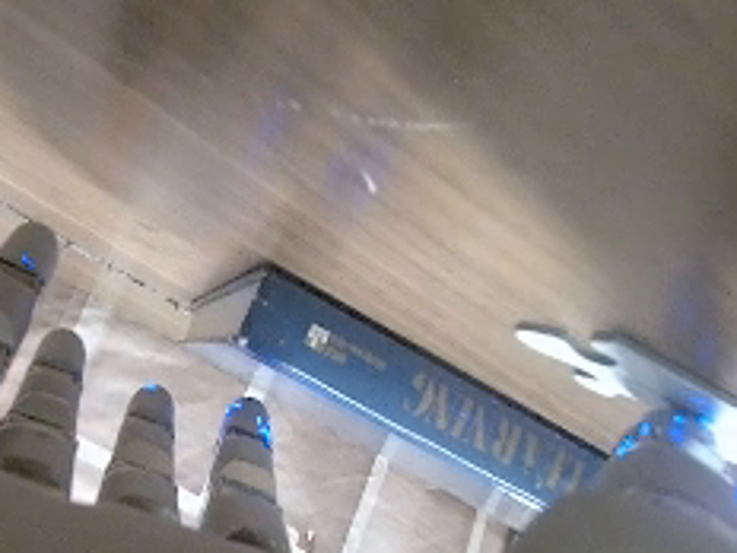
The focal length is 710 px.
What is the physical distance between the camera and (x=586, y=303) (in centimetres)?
13.0

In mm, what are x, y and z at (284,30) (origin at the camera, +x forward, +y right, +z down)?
(91, -11, -28)

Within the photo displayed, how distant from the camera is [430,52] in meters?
0.083

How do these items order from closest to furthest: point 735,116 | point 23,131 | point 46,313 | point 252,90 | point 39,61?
1. point 735,116
2. point 252,90
3. point 39,61
4. point 23,131
5. point 46,313

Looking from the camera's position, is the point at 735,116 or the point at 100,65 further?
the point at 100,65

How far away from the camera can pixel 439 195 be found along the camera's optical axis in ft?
0.377

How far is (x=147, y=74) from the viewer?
11.9cm

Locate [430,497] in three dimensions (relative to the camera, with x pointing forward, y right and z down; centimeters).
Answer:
(80.2, 6.4, 22.9)

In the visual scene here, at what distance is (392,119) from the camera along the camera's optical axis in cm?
10.0

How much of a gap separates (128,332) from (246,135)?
0.530 metres

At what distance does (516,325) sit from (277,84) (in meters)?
0.078

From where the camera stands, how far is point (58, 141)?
7.23 inches

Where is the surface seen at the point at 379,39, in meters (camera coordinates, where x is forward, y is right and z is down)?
(0.085, 0.000, -0.025)

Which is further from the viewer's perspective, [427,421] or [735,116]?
[427,421]

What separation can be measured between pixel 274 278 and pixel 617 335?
0.089m

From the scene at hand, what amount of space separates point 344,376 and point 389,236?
64 mm

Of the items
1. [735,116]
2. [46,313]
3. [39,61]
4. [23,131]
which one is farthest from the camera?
[46,313]

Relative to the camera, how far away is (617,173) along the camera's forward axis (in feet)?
0.298

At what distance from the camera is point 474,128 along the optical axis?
94mm

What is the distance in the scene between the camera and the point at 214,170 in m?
0.151

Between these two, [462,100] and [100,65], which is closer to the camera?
[462,100]

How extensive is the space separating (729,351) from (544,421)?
0.330ft

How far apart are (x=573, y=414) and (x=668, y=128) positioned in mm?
136
